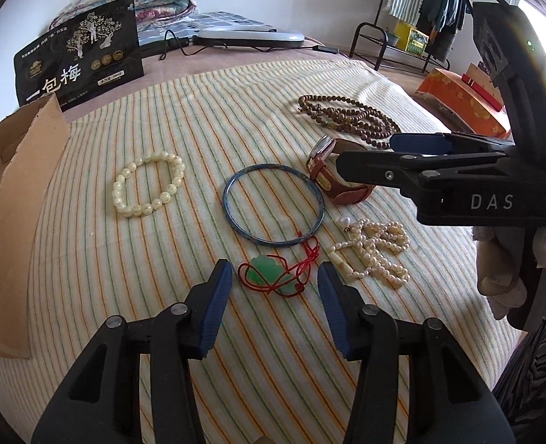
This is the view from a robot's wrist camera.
How distant is point x=393, y=289 from point x=307, y=382? Measure in mm. Digits only.
=> 81
What is the true 3D distance from point x=412, y=48 to point x=350, y=28? Measure in mm. Digits only.
=> 624
From where this photo was taken, how far away is point x=412, y=48? Measure in mm. Digits only.
=> 1319
How far off is point x=270, y=28 from point x=313, y=164? Measure in mm. Digits only.
=> 572
Estimate the camera's range to point x=307, y=382. Measure in mm. Digits only.
=> 98
